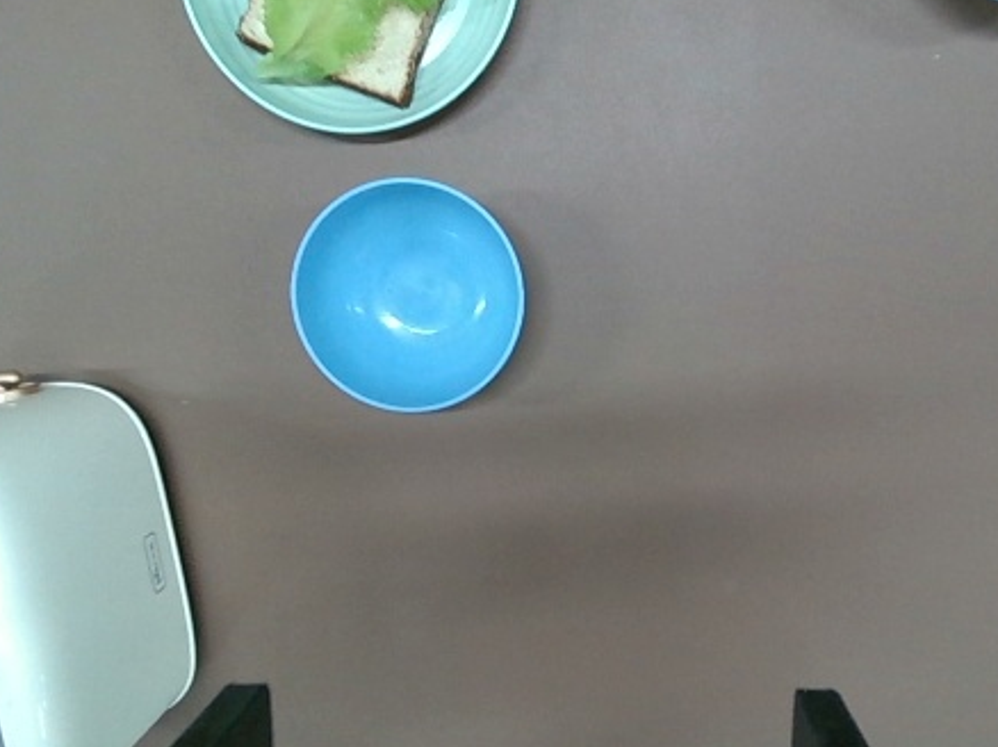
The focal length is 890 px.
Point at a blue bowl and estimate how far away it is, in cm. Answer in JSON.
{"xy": [406, 274], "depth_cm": 54.8}
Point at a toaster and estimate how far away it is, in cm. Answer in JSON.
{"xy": [21, 570], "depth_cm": 43.4}
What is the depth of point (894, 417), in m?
0.571
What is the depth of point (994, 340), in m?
0.561
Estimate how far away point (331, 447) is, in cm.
58.0
